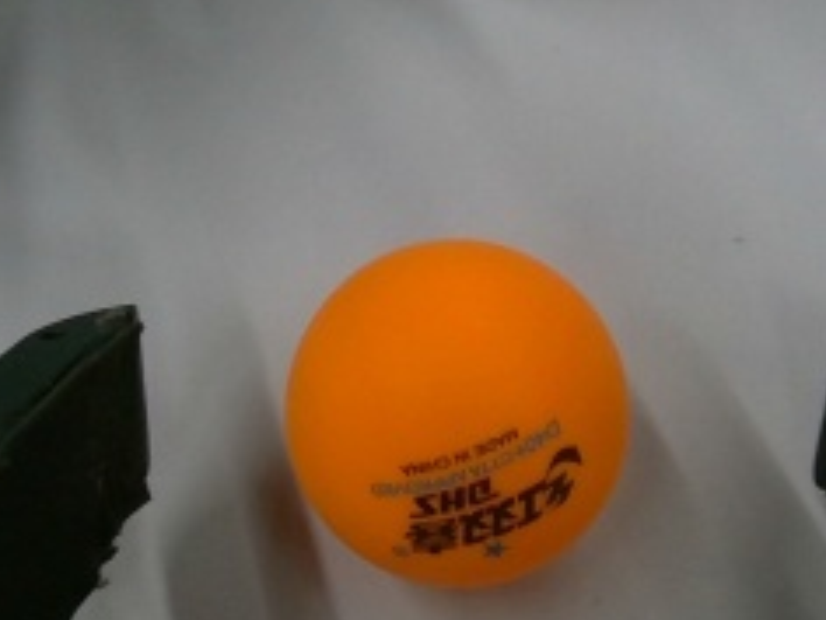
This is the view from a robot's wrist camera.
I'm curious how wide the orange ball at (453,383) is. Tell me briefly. The true width of the orange ball at (453,383) is 37 mm.
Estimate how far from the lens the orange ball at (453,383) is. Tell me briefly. The z-distance from the camera to the orange ball at (453,383) is 74 mm.
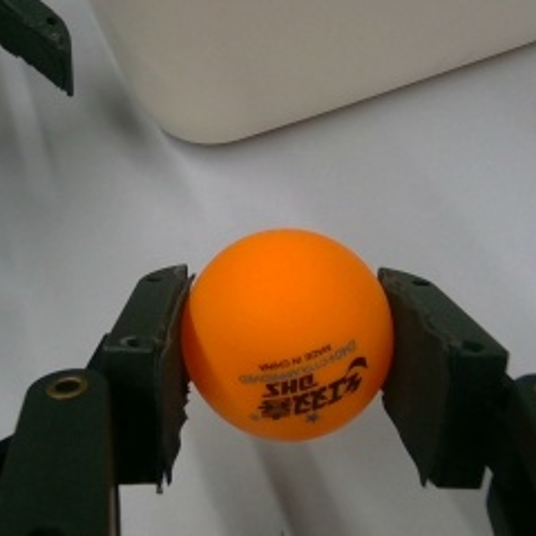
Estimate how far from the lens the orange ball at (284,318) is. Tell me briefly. The z-distance from the camera to the orange ball at (284,318) is 66 mm.
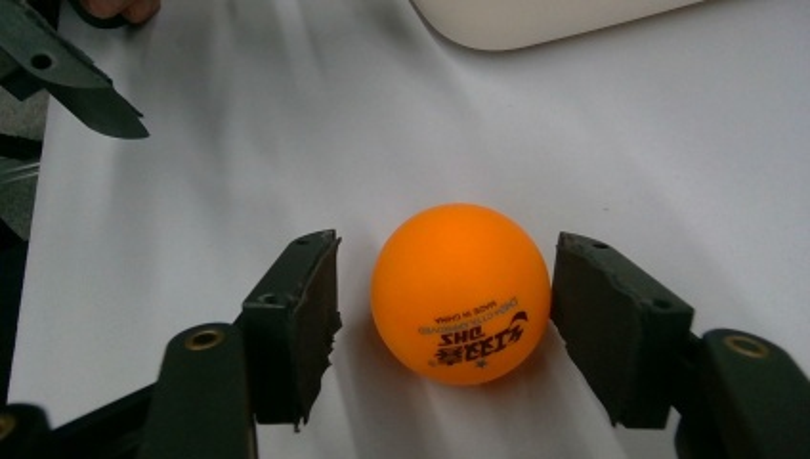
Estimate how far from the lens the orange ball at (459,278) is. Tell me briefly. The z-distance from the camera to the orange ball at (459,278) is 78 mm.
